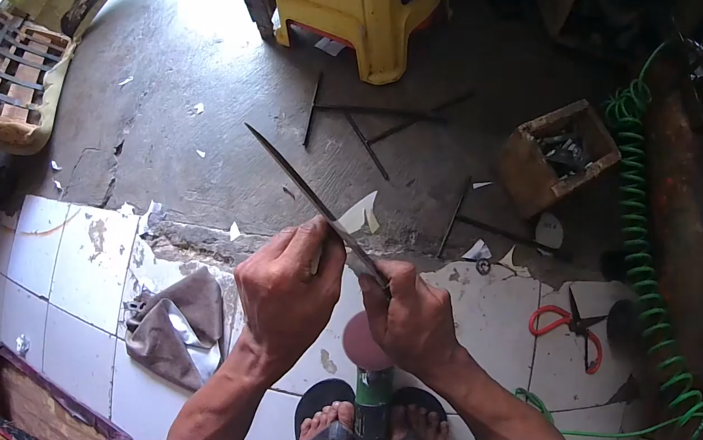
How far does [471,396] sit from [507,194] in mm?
465

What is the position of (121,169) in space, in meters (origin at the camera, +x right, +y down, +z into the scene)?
(-0.604, -0.128, 0.753)

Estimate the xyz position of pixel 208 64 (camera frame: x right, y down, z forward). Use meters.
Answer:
(-0.389, -0.423, 0.813)

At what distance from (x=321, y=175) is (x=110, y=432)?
2.562 ft

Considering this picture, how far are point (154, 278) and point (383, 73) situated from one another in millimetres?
678

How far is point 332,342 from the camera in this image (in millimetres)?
609

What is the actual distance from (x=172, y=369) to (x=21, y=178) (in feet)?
2.971

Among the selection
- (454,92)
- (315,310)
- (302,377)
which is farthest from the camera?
(454,92)

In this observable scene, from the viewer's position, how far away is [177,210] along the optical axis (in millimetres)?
712

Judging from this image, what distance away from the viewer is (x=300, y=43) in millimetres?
808

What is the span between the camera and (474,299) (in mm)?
611

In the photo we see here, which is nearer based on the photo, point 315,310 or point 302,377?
point 315,310

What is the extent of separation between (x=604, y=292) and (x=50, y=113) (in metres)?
1.578

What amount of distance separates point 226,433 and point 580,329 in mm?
661

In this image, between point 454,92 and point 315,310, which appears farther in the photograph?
point 454,92

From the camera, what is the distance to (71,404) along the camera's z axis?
1.759ft

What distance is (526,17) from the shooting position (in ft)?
2.342

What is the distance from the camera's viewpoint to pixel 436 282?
628 mm

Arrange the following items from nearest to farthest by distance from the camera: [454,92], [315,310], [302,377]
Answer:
[315,310] < [302,377] < [454,92]

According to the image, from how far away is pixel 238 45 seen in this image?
0.824 m

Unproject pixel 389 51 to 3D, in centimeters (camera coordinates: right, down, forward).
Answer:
(8.2, -35.3, 66.0)

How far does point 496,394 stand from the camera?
1.013 ft
